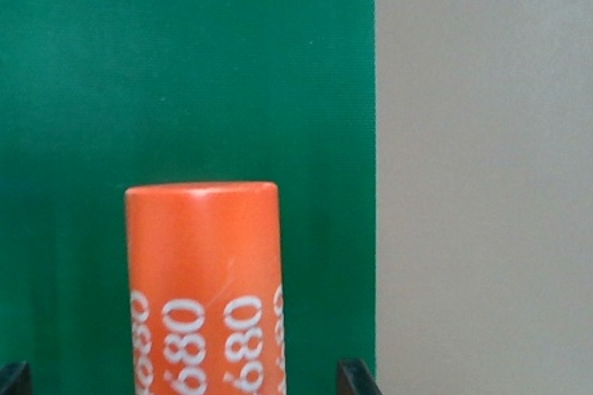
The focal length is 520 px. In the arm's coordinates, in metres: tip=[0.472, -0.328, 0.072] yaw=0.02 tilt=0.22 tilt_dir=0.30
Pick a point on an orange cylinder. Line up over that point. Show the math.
Orange cylinder: at (205, 331)
Going straight down, the gripper lands at: (187, 372)
Gap right in the picture ≈ -0.002 m
Gap up in the picture ≈ 0.028 m
Picture right, in the arm's axes = (cos(yaw), sin(yaw)) = (cos(0.02), sin(0.02)) = (1.000, 0.020)
Picture up, in the arm's axes = (-sin(yaw), cos(yaw)) = (-0.020, 1.000)
Move = gap right * picture right + gap up * picture up = -0.002 * (1.000, 0.020) + 0.028 * (-0.020, 1.000) = (-0.003, 0.028) m
Target = tip + move = (0.472, -0.328) + (-0.003, 0.028) = (0.469, -0.300) m
Distance to move = sqrt((-0.003)^2 + 0.028^2) = 0.028 m
Lined up before the move (within 0.02 m)? 0.028 >= 0.02, so no
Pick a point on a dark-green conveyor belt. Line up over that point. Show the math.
Dark-green conveyor belt: at (149, 51)
Going straight down, the gripper lands at: (187, 372)
Gap right in the picture ≈ -0.009 m
Gap up in the picture ≈ 0.104 m
Picture right, in the arm's axes = (cos(yaw), sin(yaw)) = (cos(0.02), sin(0.02)) = (1.000, 0.020)
Picture up, in the arm's axes = (-sin(yaw), cos(yaw)) = (-0.020, 1.000)
Move = gap right * picture right + gap up * picture up = -0.009 * (1.000, 0.020) + 0.104 * (-0.020, 1.000) = (-0.011, 0.104) m
Target = tip + move = (0.472, -0.328) + (-0.011, 0.104) = (0.461, -0.224) m
Distance to move = sqrt((-0.011)^2 + 0.104^2) = 0.105 m
Lined up before the move (within 0.02 m)? 0.105 >= 0.02, so no
